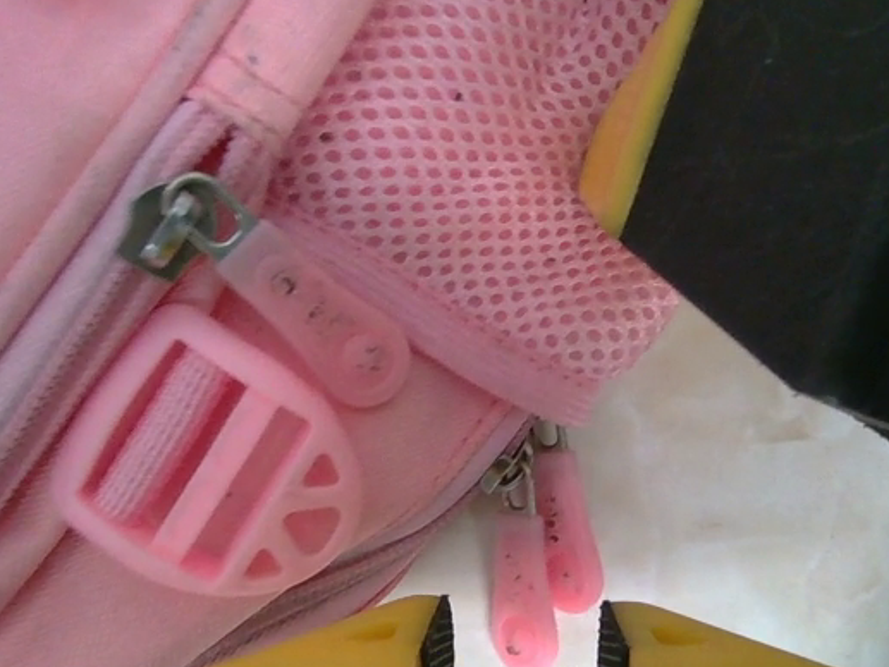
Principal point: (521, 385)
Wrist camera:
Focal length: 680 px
Give me the position of the pink buckle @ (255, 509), taking the gripper's closed fingertip point as the reference, in cm along the camera axes (x forward, y right, z up).
Answer: (-0.2, -3.7, 1.7)
